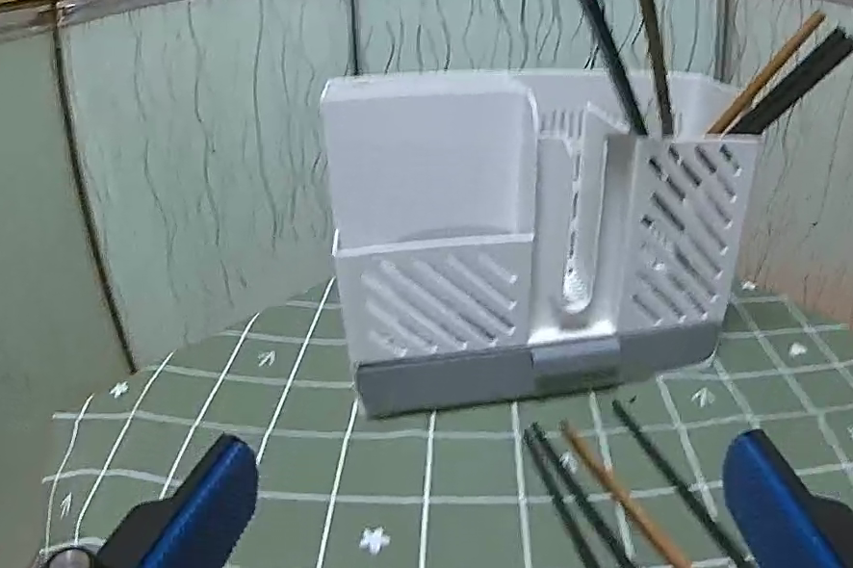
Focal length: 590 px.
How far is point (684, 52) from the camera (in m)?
0.66
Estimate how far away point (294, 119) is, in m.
0.70
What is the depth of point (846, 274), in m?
0.78
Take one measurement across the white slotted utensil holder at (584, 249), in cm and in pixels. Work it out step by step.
True span ≈ 19.5 cm
Edges: (536, 72), (561, 391)
Apparent span = √((561 − 536)² + (391 − 72)²) = 320 px
